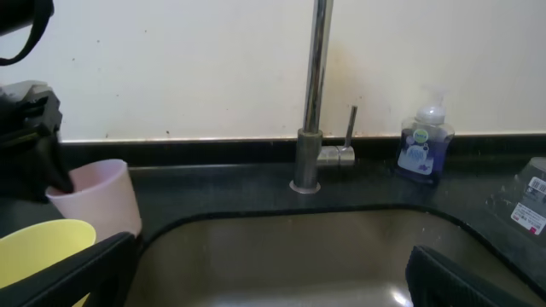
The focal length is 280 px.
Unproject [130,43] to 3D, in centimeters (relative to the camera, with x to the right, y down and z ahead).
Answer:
(-21.4, -17.0, 42.0)

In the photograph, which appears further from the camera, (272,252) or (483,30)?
(483,30)

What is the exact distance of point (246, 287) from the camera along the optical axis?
408mm

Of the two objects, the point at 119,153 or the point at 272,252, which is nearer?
the point at 272,252

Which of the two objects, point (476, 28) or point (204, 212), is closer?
point (204, 212)

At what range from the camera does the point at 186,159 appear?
1.617ft

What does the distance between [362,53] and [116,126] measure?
1.422ft

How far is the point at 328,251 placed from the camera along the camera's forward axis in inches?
16.09

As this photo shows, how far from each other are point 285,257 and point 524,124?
570 millimetres

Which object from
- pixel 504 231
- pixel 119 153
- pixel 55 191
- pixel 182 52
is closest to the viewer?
pixel 55 191

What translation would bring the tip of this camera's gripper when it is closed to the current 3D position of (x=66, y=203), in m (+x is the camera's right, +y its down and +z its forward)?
(-0.195, 0.010, 0.165)

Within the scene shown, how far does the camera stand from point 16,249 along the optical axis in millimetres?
226

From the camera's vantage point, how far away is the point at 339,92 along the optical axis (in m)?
0.49

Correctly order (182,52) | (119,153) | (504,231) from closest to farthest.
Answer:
1. (504,231)
2. (182,52)
3. (119,153)

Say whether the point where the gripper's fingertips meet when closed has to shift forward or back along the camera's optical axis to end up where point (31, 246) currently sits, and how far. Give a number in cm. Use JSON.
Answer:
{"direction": "forward", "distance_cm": 13.5}

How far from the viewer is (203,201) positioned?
0.40 meters

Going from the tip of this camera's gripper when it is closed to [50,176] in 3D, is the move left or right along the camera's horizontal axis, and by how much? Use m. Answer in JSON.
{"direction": "left", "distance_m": 0.200}

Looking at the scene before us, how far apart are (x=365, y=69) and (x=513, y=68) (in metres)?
0.29

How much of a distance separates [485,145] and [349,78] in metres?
0.33

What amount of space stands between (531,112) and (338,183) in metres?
0.45

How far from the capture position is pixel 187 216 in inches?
14.77

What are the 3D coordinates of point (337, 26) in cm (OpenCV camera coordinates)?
(10.6, -20.9, 44.9)

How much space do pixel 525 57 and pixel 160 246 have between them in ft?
2.27

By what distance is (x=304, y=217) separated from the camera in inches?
15.31

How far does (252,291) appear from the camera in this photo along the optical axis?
406 millimetres

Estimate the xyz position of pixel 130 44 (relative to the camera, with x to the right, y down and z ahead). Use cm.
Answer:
(-21.3, -16.9, 42.1)

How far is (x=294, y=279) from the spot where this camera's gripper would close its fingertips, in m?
0.35
